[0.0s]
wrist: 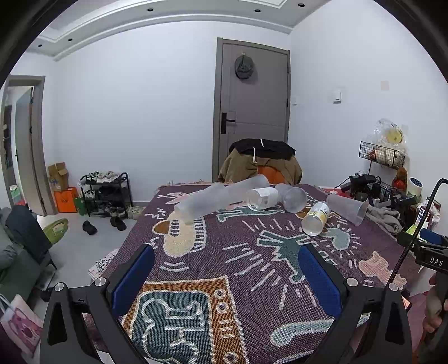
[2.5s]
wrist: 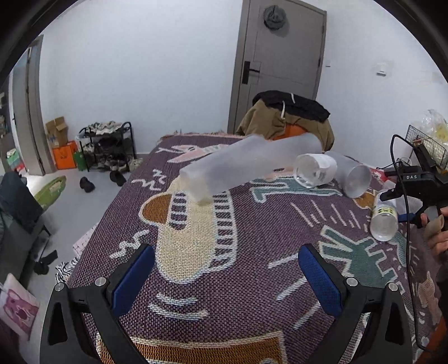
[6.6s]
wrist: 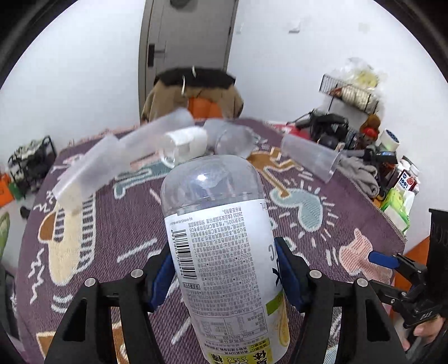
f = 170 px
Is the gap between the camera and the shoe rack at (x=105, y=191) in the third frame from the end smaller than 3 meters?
yes
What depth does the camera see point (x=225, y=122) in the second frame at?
around 1.58 meters
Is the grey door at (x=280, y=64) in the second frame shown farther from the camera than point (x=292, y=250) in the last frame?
yes
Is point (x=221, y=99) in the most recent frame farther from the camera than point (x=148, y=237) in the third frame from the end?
yes
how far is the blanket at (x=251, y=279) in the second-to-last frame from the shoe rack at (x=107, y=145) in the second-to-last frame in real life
around 1.84 meters
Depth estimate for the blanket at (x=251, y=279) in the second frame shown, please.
around 0.17 meters
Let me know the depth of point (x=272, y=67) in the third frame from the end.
around 1.52 meters
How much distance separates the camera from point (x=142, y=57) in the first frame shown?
around 1.28 meters
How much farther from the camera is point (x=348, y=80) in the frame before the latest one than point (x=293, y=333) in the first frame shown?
0.71 meters
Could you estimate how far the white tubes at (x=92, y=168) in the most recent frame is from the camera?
around 0.23 meters
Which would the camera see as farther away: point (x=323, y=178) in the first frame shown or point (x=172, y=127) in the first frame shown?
point (x=172, y=127) in the first frame shown
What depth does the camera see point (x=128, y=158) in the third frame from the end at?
around 1.71 meters
